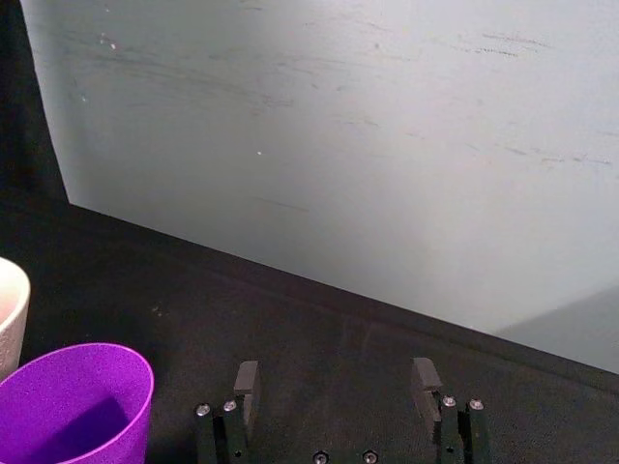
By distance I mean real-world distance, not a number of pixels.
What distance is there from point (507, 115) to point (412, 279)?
326mm

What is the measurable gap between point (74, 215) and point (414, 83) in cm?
52.2

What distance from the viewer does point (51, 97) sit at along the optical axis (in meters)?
0.83

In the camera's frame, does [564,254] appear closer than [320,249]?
Yes

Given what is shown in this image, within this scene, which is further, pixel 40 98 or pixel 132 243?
pixel 40 98

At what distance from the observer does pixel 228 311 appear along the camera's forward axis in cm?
36.3

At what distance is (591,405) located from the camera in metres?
0.32

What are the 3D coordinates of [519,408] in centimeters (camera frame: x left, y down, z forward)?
(-17.3, 14.4, 30.9)

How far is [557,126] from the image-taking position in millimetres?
560

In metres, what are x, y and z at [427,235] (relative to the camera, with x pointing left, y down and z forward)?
(-0.212, 0.005, 0.685)

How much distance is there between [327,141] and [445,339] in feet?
1.37

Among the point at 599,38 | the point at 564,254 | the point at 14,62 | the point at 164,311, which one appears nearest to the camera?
the point at 164,311

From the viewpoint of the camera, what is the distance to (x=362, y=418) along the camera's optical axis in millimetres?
283

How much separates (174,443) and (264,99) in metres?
0.57

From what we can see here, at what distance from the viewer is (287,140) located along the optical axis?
2.280 ft

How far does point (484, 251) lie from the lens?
2.183ft

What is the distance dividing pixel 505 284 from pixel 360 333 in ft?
1.43

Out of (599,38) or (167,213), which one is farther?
(167,213)

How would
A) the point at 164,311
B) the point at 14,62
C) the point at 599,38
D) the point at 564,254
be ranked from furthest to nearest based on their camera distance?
the point at 14,62 → the point at 564,254 → the point at 599,38 → the point at 164,311

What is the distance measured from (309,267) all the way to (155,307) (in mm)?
455

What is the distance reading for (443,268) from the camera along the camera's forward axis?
0.70 m

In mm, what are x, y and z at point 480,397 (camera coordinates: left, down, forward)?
(-142, 137, 314)

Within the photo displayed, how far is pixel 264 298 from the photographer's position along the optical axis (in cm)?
38.7
